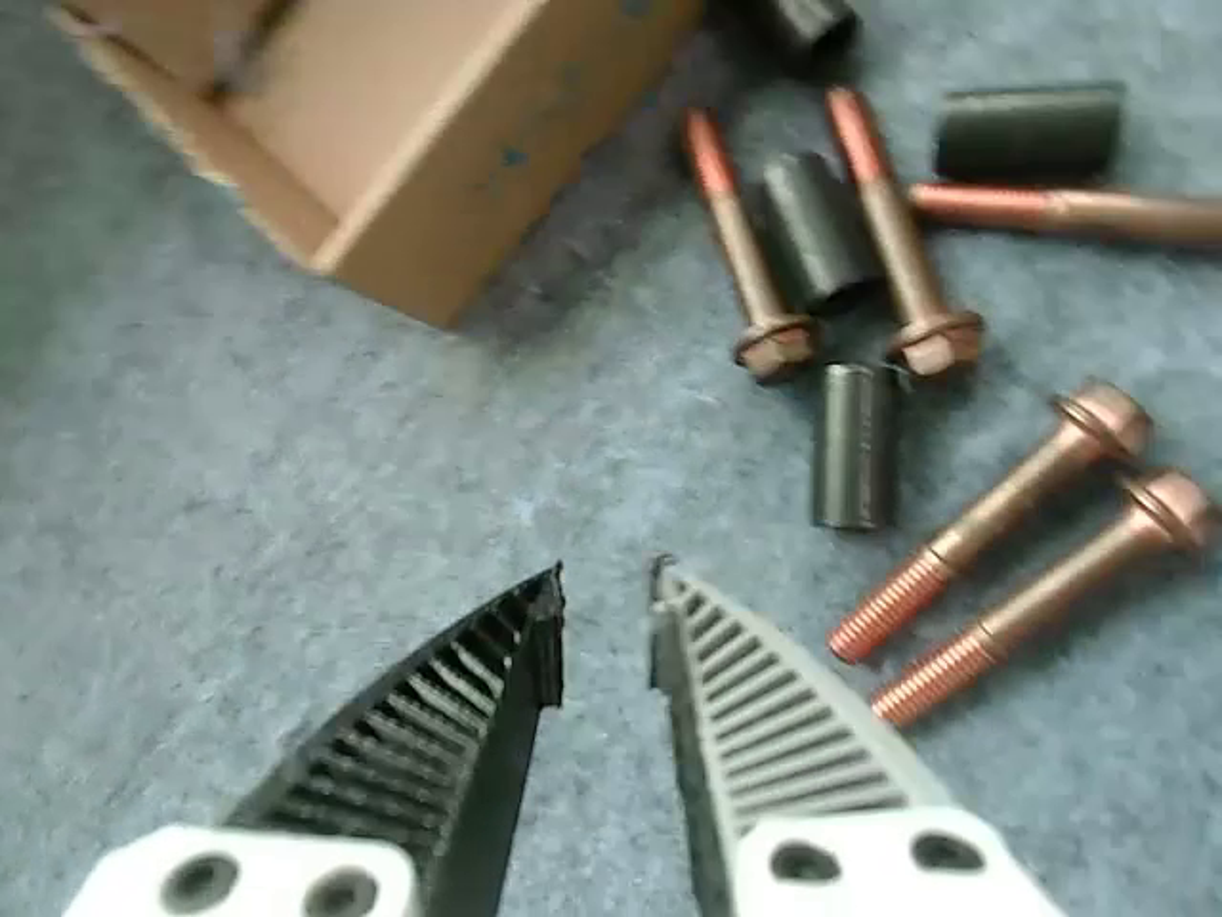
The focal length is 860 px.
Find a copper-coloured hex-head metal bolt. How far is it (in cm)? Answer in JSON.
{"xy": [1104, 425], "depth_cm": 15.8}
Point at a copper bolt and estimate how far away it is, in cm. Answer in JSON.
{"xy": [936, 342], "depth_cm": 17.3}
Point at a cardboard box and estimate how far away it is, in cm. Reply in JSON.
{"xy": [363, 132], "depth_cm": 25.5}
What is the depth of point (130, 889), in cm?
7.0
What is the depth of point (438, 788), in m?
0.087
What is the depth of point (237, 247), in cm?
27.1
